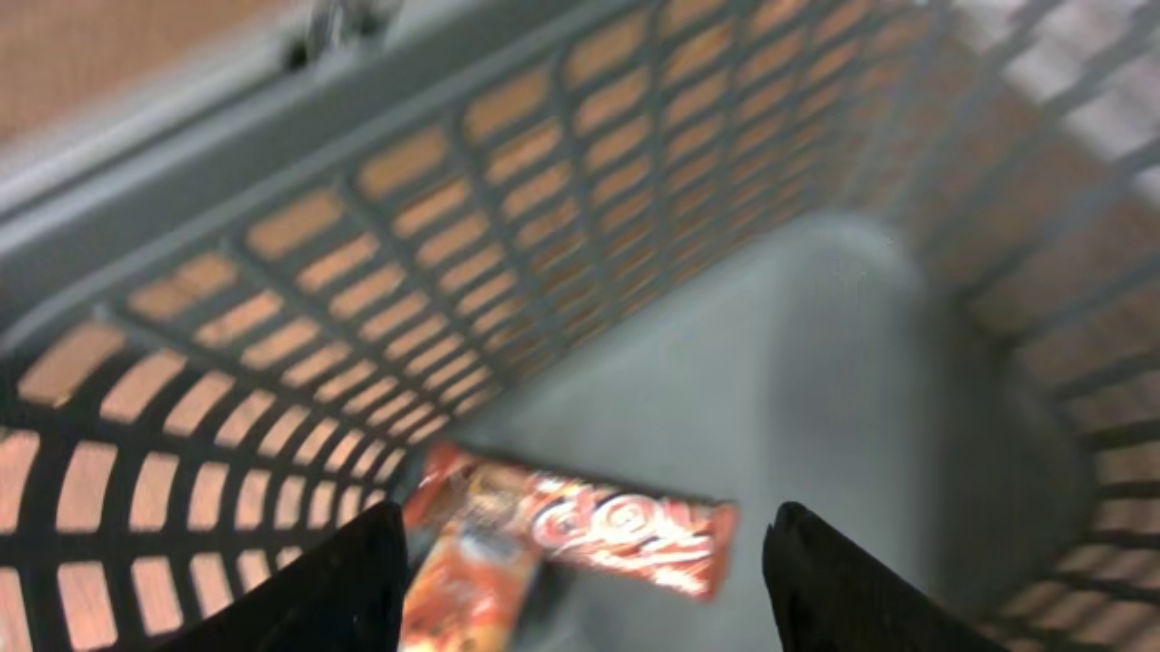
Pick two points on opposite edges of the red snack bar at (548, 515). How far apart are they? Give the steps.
Actual size ≈ 17.2 cm
Opposite edges: (420, 489), (726, 553)
Apparent size = √((726 − 420)² + (553 − 489)²) = 313 px
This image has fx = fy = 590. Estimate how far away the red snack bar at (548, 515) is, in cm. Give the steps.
Depth = focal length × actual size / apparent size = 590 × 17.2 / 313 = 32.4 cm
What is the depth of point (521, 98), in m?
0.18
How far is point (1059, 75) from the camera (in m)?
0.24
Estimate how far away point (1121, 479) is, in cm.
28.9
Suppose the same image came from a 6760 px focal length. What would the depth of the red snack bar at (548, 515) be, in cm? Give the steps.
Depth = focal length × actual size / apparent size = 6760 × 17.2 / 313 = 371.5 cm
